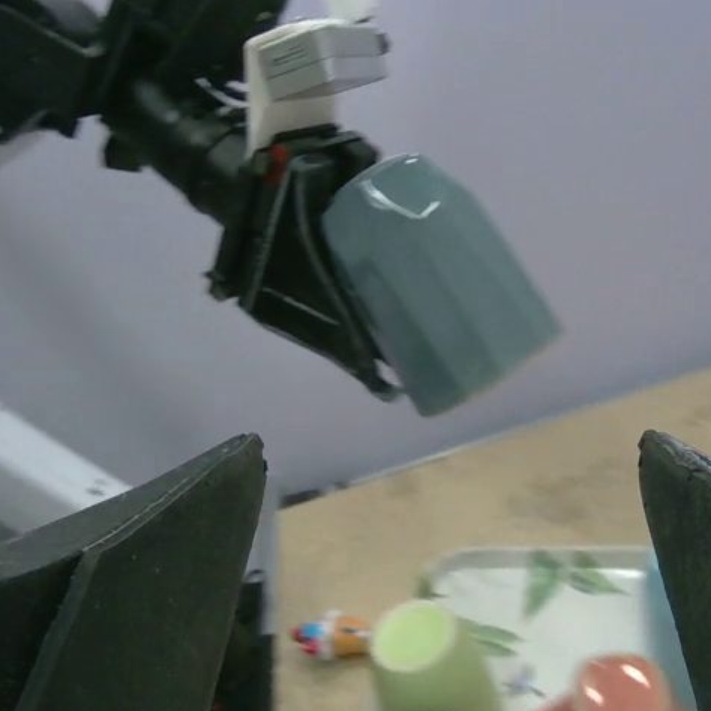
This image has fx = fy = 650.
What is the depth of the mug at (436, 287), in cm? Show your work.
Physical span ≈ 11.0 cm
Opposite edges: (362, 176), (497, 379)
Span in the image = √((497 − 362)² + (379 − 176)²) = 244 px
Distance from the camera = focal length × physical span ÷ span in the image = 650 × 11.0 ÷ 244 = 29.3 cm
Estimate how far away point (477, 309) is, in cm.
28.7
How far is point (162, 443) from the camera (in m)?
0.771
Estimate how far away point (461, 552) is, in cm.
61.4
